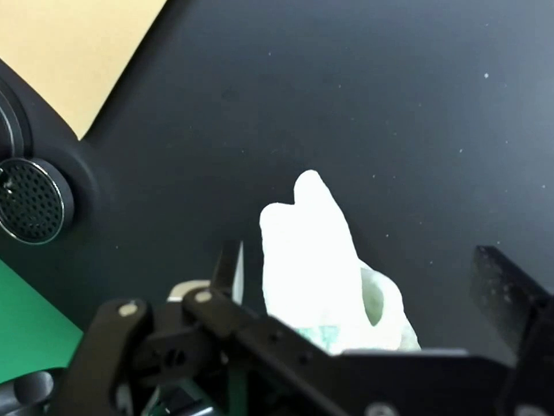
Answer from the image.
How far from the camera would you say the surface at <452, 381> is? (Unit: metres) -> Roughly 0.087 metres
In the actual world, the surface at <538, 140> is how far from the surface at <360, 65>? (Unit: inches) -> Roughly 5.9 inches
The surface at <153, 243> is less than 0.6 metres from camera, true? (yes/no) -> Yes
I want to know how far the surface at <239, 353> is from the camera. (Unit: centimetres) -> Roughly 9.2 centimetres
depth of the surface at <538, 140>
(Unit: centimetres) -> Roughly 33.0 centimetres
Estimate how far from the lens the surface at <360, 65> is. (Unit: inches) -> Roughly 13.6 inches
